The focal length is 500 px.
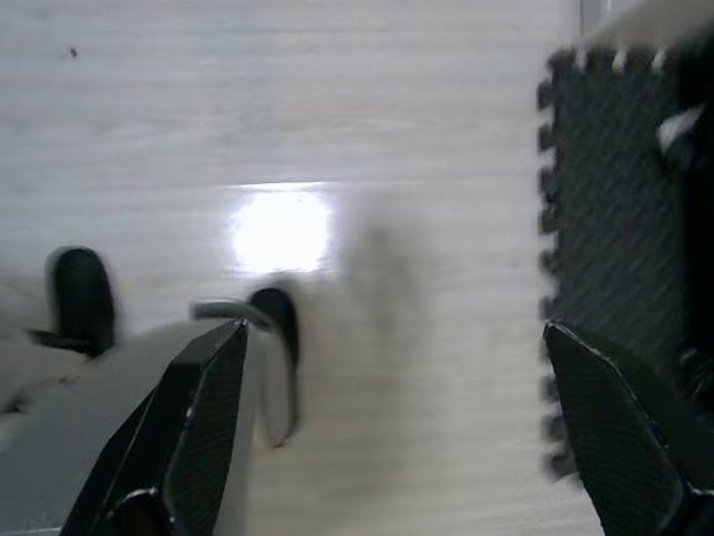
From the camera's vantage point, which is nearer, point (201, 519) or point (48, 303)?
point (201, 519)

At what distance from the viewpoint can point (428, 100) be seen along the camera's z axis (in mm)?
611

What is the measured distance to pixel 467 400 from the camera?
62.7 centimetres

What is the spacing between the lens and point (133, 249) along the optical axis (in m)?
0.60

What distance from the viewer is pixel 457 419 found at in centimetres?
62.7

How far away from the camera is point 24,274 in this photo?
59.4 cm

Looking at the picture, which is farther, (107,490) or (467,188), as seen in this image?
(467,188)

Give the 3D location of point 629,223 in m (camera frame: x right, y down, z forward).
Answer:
(0.324, -0.053, 0.597)

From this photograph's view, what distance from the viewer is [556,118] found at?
0.59 m

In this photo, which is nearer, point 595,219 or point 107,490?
point 107,490

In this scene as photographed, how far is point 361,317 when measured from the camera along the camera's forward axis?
613mm

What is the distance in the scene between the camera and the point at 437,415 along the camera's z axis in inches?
24.57

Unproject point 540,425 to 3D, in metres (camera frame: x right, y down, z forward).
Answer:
(0.233, 0.200, 0.638)

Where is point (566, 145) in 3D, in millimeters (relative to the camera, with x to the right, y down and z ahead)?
(243, -143, 585)

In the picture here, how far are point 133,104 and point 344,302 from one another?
13.38 inches

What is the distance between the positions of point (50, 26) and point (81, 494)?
67.6cm

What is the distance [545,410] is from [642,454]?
614 millimetres

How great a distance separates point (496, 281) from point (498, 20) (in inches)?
12.62

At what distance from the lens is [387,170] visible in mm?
611

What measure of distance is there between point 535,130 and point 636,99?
0.383 feet

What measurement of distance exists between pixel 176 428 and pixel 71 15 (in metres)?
0.67
